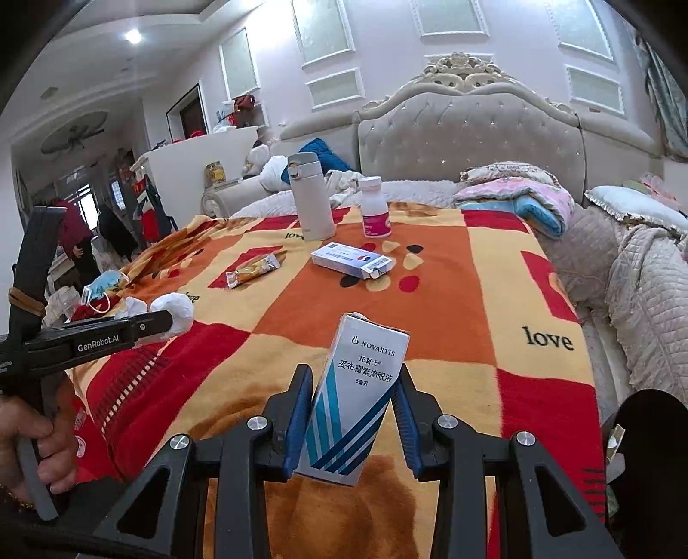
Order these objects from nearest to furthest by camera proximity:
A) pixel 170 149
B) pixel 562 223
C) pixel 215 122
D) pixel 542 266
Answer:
1. pixel 542 266
2. pixel 562 223
3. pixel 170 149
4. pixel 215 122

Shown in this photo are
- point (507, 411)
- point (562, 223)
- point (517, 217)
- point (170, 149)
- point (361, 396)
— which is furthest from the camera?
point (170, 149)

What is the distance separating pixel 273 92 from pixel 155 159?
47.91 inches

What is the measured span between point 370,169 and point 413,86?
0.676 m

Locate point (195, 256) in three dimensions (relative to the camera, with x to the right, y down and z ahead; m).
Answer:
(-0.363, -0.120, 0.563)

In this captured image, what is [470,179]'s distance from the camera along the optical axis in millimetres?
963

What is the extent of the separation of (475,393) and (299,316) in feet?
0.665

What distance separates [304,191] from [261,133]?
213.9 cm

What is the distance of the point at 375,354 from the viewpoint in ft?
0.333

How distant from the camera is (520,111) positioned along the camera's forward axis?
925 mm

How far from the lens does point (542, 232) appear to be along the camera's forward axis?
75.4 cm

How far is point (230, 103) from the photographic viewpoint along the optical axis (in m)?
1.663

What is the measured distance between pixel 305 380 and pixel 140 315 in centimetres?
16.2

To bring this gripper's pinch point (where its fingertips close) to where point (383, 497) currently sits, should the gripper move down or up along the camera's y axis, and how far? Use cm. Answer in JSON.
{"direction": "down", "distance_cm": 7.5}

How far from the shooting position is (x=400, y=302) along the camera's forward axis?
0.935 ft

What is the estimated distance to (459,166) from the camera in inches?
50.09

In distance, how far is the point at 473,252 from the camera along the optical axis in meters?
0.350

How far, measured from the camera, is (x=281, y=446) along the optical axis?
7.1 cm

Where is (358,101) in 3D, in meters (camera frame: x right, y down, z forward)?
(0.100, -1.503, 1.526)

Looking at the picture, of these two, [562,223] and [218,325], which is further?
[562,223]

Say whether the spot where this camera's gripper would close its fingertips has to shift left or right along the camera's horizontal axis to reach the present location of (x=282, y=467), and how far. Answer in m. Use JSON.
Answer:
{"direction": "left", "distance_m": 0.019}

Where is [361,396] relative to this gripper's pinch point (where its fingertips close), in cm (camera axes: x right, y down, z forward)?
(0.5, -0.2, -3.1)

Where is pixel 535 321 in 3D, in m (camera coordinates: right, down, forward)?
(0.190, 0.015, 0.215)

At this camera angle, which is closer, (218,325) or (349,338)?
(349,338)

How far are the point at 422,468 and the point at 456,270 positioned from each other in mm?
290

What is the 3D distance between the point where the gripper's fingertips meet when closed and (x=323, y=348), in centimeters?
12.0

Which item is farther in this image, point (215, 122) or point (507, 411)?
point (215, 122)
